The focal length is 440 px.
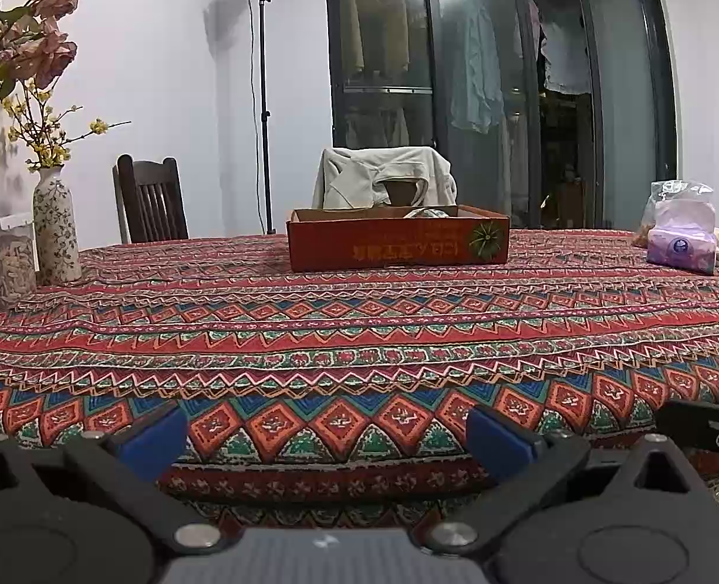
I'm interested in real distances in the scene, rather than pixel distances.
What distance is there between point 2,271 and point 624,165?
10.003ft

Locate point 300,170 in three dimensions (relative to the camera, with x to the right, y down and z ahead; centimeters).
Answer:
(-29.7, -62.6, 219.0)

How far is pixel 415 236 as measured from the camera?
2.029 ft

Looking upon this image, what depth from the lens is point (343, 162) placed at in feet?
5.217

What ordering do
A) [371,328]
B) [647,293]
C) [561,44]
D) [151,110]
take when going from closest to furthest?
[371,328], [647,293], [151,110], [561,44]

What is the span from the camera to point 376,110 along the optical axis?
7.610 ft

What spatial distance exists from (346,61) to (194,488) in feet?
8.010

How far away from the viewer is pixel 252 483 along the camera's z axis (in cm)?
21.7

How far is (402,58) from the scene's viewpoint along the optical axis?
7.356ft

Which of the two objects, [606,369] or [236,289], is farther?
[236,289]

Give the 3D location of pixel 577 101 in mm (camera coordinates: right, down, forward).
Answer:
(1795, -1540, 3008)

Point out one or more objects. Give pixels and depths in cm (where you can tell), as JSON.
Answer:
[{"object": "clear jar", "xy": [6, 262]}, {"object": "tissue pack", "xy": [684, 247], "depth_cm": 59.9}, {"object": "low orange-red cardboard box", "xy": [399, 244], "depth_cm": 61.9}, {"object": "jacket", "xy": [384, 177], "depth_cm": 160.0}]

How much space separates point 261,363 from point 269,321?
0.097 metres

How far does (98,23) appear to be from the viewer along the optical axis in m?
0.811

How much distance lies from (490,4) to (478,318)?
2598mm

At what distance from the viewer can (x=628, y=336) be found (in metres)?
0.340

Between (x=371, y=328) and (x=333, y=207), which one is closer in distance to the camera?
(x=371, y=328)

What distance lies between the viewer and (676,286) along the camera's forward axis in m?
0.505
